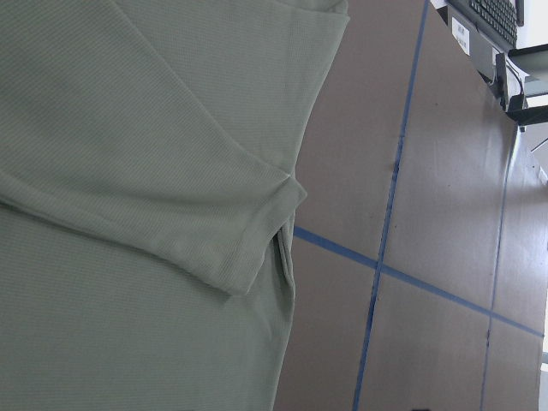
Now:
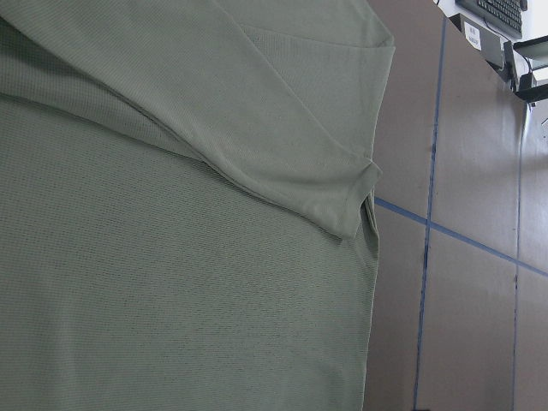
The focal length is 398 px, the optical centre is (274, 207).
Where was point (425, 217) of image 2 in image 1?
[376, 258]
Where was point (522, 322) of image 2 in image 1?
[491, 388]
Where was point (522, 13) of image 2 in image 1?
[518, 28]
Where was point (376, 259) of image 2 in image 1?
[288, 321]
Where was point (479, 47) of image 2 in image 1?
[467, 51]
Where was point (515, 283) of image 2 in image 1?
[486, 341]
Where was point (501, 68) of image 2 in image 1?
[491, 81]
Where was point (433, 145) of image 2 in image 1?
[396, 163]
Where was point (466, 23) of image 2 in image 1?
[454, 19]
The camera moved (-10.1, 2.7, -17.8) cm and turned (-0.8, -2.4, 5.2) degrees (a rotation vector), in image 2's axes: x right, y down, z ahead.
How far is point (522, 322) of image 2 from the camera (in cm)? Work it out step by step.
Match in image 1: (491, 388)
Lens distortion: small
Corrected for the turn = (491, 388) rotated by (0.8, 2.4, -5.2) degrees = (527, 364)
Shift in y = 364 - 322 = 42 px
Pixels from centre = 364 - 207 = 157 px
Depth = (focal length * move down - pixels from centre * move ahead) / shift = (398 * 2.7 - 157 * (-17.8)) / 42 = (1074.6 - (-2794.6)) / 42 = 3869.2 / 42 = 92.1 cm
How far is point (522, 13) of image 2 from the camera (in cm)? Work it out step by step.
Match in image 1: (518, 28)
Lens distortion: small
Corrected for the turn = (518, 28) rotated by (0.8, 2.4, -5.2) degrees = (525, -7)
Shift in y = -7 - 13 = -20 px
Pixels from centre = -7 - 207 = -214 px
Depth = (focal length * move down - pixels from centre * move ahead) / shift = (398 * 2.7 - (-214) * (-17.8)) / (-20) = (1074.6 - 3809.2) / (-20) = -2734.6 / (-20) = 136.7 cm
